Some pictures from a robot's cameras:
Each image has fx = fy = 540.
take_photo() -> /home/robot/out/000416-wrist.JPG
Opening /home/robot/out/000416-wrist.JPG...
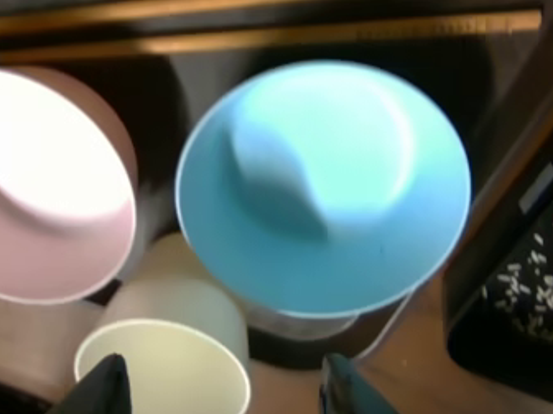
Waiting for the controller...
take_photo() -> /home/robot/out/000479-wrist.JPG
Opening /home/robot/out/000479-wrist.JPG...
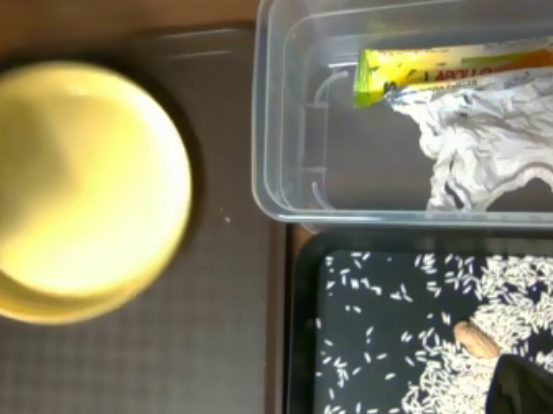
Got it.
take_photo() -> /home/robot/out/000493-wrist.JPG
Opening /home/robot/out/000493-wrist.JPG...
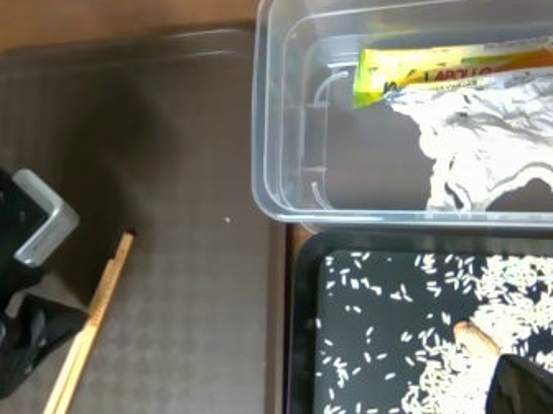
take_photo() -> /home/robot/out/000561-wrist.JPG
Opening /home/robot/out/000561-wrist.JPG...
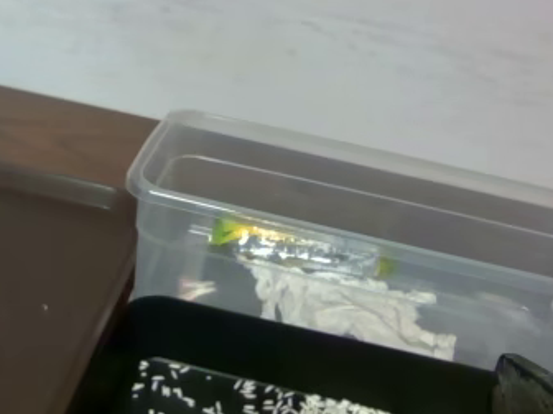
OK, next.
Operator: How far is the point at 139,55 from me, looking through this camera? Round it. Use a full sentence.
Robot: The camera is separated from the point at 139,55 by 57 cm.
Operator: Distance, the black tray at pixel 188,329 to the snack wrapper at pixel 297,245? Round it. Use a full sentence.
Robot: The straight-line distance between the black tray at pixel 188,329 and the snack wrapper at pixel 297,245 is 8 cm.
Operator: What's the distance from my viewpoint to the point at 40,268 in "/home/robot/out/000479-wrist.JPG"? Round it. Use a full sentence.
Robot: The point at 40,268 in "/home/robot/out/000479-wrist.JPG" has a depth from the camera of 40 cm.
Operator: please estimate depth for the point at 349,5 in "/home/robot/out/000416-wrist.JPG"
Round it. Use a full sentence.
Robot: Relative to the camera, the point at 349,5 in "/home/robot/out/000416-wrist.JPG" sits at a depth of 23 cm.
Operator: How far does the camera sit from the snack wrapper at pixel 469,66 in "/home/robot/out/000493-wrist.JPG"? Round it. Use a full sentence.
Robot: The depth of the snack wrapper at pixel 469,66 in "/home/robot/out/000493-wrist.JPG" is 33 cm.
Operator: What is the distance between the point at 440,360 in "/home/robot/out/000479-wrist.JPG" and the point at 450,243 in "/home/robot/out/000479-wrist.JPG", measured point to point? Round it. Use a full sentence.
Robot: The 3D distance between the point at 440,360 in "/home/robot/out/000479-wrist.JPG" and the point at 450,243 in "/home/robot/out/000479-wrist.JPG" comes to 7 cm.
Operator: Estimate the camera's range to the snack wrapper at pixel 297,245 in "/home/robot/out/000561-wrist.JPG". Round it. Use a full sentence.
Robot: The range from the camera to the snack wrapper at pixel 297,245 in "/home/robot/out/000561-wrist.JPG" is 29 cm.
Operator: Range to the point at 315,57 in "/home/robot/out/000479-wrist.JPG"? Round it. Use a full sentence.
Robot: From where the picture was taken, the point at 315,57 in "/home/robot/out/000479-wrist.JPG" is about 35 cm away.
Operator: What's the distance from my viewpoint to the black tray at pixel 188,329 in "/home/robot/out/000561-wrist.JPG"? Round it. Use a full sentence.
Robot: By my estimate, the black tray at pixel 188,329 in "/home/robot/out/000561-wrist.JPG" is 31 cm from the camera.
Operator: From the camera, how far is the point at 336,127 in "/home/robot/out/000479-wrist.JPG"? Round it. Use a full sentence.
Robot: The point at 336,127 in "/home/robot/out/000479-wrist.JPG" has a depth from the camera of 37 cm.
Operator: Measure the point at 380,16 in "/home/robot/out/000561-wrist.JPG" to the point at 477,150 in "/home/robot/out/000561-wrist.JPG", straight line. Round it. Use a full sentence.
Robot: The Euclidean distance from the point at 380,16 in "/home/robot/out/000561-wrist.JPG" to the point at 477,150 in "/home/robot/out/000561-wrist.JPG" measures 18 cm.
